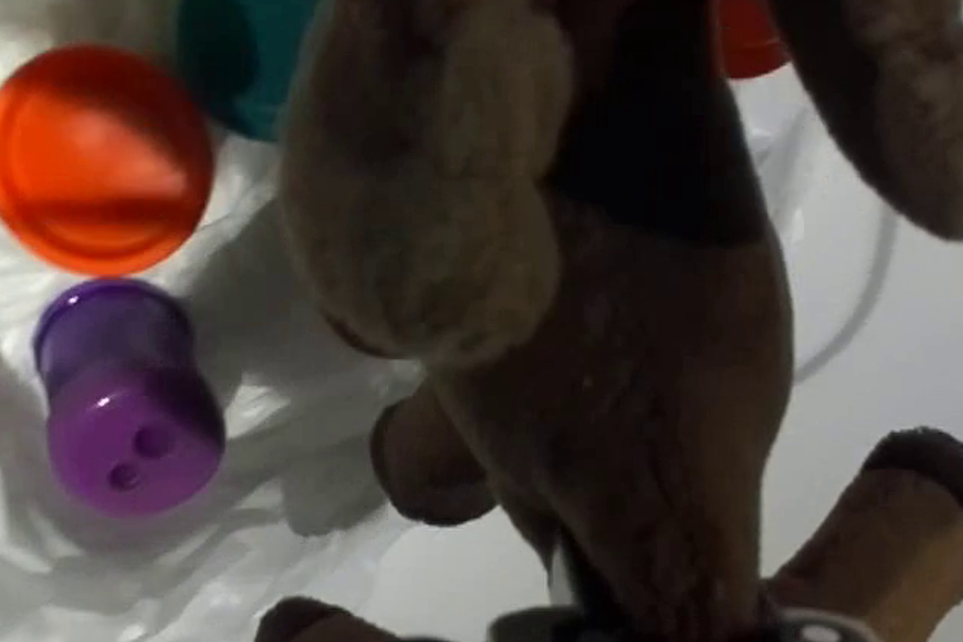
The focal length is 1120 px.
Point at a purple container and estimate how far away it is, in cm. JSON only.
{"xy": [135, 411], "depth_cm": 28.5}
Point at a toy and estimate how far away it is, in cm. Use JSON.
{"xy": [577, 289], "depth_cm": 13.5}
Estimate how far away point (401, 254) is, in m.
0.117
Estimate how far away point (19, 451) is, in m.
0.300
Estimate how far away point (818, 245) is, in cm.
42.2
